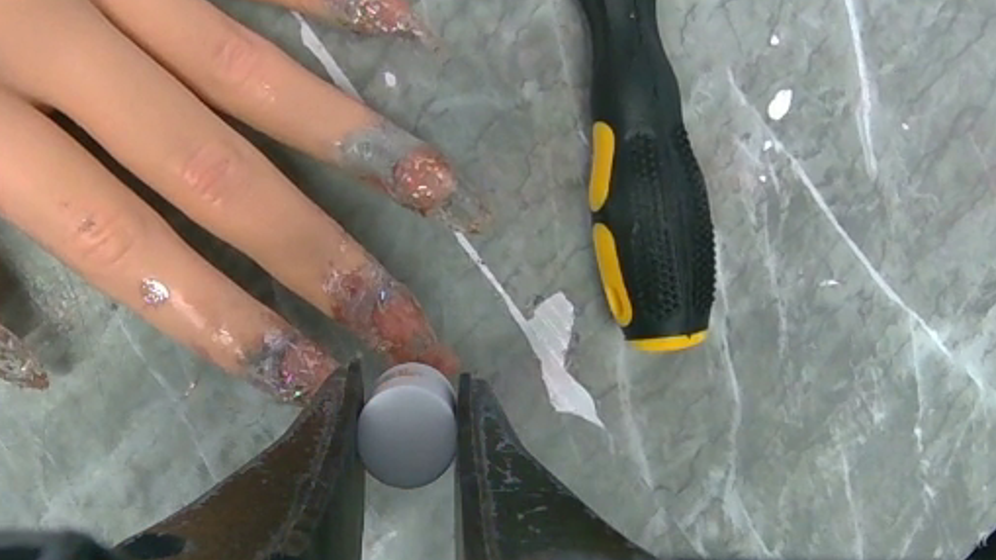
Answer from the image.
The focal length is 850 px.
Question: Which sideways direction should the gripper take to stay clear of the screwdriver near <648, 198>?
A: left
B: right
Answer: A

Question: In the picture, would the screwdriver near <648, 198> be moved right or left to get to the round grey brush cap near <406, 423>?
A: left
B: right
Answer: A

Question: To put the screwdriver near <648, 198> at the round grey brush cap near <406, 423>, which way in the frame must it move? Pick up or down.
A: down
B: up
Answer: A

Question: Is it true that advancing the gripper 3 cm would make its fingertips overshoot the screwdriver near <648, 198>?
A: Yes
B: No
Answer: B

